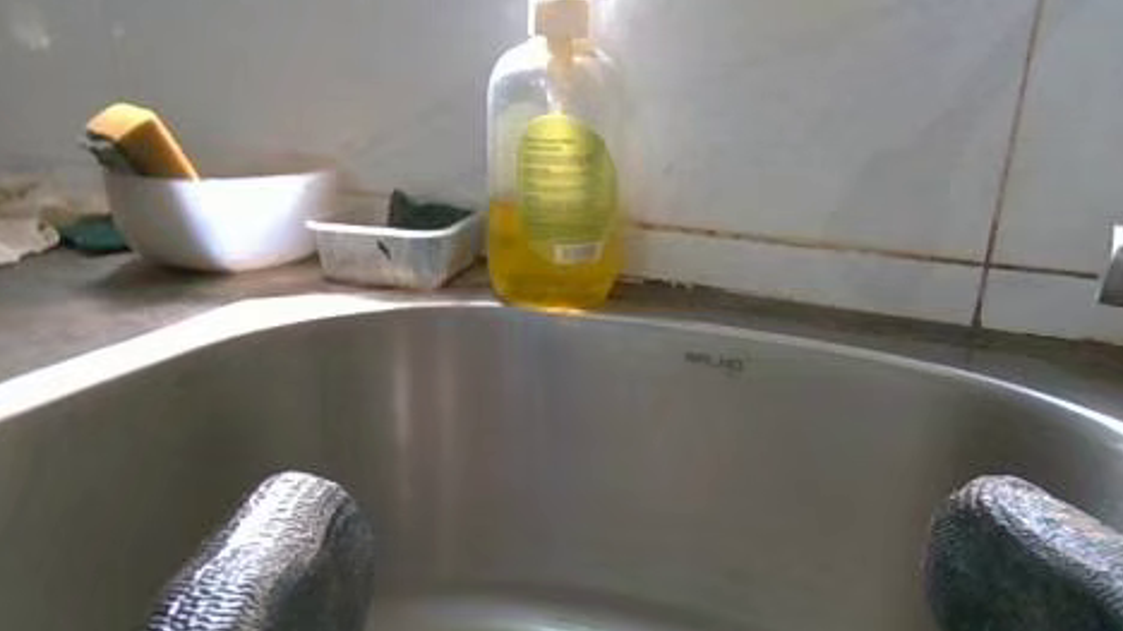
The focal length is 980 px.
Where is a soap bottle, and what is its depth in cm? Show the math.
Location: (553, 92)
Endpoints: (488, 117), (620, 117)
Apparent size = 620 - 488 = 132 px
Real size ≈ 6.8 cm
Depth = focal length · real size / apparent size = 980 · 6.8 / 132 = 50.5 cm
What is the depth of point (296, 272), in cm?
56.5
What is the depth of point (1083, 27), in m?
0.436
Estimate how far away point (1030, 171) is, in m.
0.465
